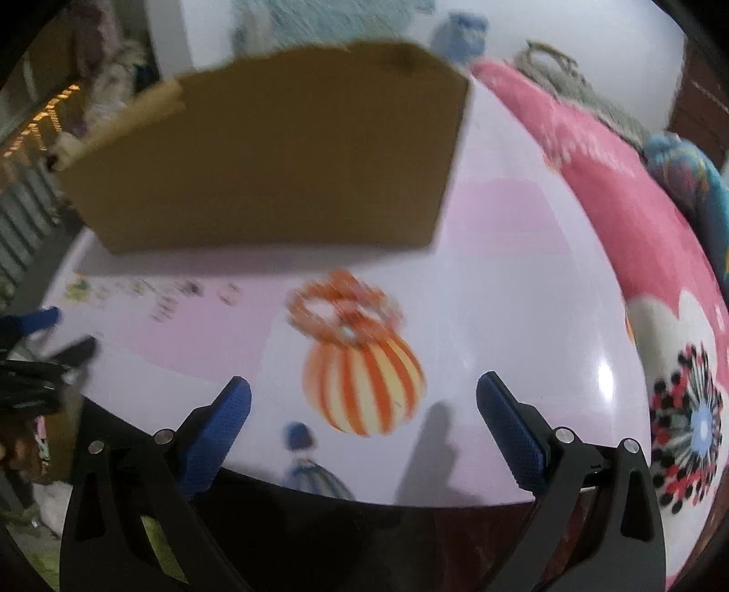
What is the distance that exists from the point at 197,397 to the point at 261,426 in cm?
4.3

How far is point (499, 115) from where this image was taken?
1.015 ft

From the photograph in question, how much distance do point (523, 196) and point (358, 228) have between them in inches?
6.01

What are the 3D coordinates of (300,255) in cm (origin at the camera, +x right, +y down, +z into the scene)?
(-4.0, -3.0, 18.2)

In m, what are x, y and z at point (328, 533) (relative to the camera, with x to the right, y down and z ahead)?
(-0.015, 0.110, 0.097)

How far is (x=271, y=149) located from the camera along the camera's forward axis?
0.384 ft

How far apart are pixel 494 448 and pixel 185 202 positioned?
22.7 cm

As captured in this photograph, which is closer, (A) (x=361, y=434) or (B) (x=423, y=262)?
(A) (x=361, y=434)

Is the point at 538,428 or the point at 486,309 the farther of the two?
the point at 486,309

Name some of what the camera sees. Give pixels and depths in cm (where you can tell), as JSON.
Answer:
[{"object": "cardboard box", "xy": [274, 160], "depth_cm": 12.3}, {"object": "pink flowered blanket", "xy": [639, 237]}]

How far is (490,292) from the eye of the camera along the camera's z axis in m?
0.159

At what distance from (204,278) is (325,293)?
0.090 meters

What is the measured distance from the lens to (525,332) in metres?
0.141

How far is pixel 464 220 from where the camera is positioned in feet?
0.636

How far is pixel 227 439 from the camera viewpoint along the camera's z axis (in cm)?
8.3

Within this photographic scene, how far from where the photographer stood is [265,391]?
0.445ft

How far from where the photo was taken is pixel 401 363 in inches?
5.58

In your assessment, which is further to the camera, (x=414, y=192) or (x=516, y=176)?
(x=516, y=176)
